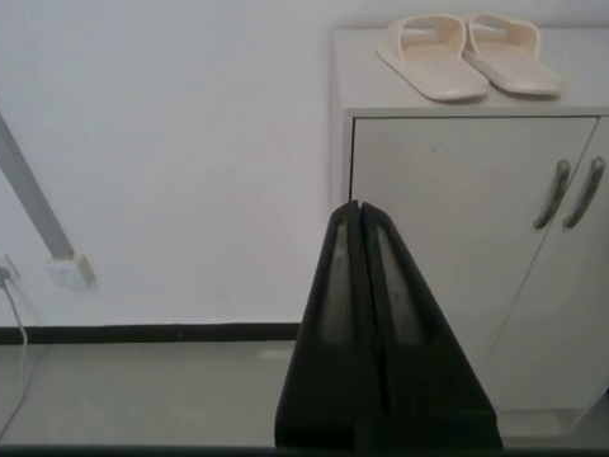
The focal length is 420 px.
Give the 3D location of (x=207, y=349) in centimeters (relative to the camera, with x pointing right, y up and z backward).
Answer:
(-20.3, -25.3, -87.1)

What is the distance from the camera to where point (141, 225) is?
70.0 centimetres

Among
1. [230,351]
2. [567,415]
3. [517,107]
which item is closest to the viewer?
[517,107]

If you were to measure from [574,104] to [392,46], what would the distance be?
16.8 centimetres

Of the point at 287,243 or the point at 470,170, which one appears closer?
the point at 470,170

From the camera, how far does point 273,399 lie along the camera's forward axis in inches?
31.24

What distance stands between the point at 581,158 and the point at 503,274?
150 millimetres

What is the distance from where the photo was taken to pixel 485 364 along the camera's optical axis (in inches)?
22.64

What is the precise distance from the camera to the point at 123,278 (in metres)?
0.775

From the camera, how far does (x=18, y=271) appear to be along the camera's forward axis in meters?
0.764

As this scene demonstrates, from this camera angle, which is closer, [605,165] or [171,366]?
[605,165]

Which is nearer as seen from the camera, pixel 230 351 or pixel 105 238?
pixel 105 238

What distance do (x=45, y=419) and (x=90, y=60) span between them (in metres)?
0.653

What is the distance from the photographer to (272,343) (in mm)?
880

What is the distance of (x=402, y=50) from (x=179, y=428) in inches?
28.78

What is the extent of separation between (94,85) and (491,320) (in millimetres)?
604

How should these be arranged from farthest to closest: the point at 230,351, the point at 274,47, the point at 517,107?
the point at 230,351, the point at 274,47, the point at 517,107

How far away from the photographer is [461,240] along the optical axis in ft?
1.370

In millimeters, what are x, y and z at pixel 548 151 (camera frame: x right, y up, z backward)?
(217, 69, -357)

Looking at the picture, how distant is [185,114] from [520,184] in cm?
44.2

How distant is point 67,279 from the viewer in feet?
2.452

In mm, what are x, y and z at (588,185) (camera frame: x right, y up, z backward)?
(268, 40, -376)

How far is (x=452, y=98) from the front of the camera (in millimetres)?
326
